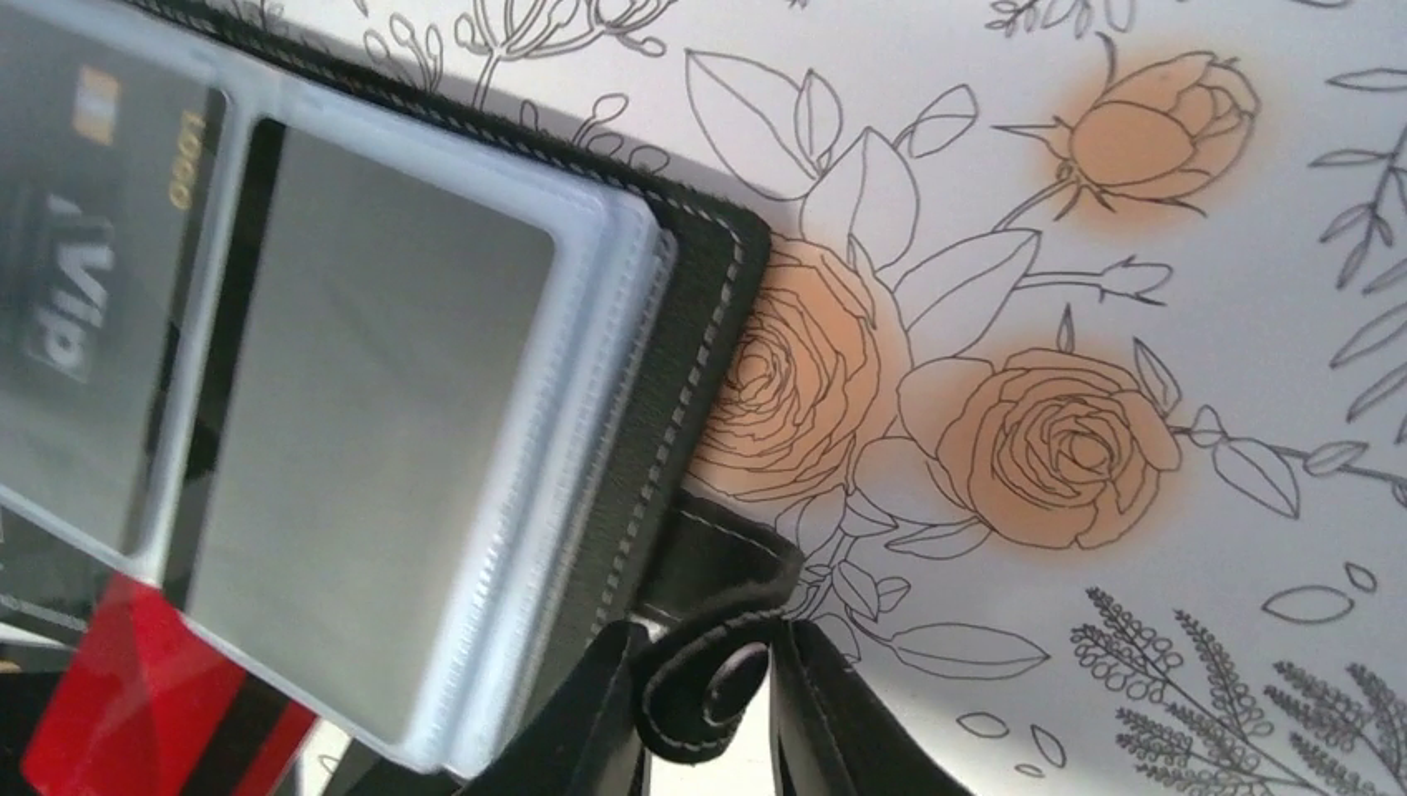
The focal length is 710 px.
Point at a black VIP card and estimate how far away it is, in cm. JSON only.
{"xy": [110, 123], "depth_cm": 11.8}
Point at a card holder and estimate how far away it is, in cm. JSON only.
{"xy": [394, 543], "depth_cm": 10.9}
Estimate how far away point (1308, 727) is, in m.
0.088
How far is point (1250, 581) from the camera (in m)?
0.087
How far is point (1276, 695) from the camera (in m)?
0.088
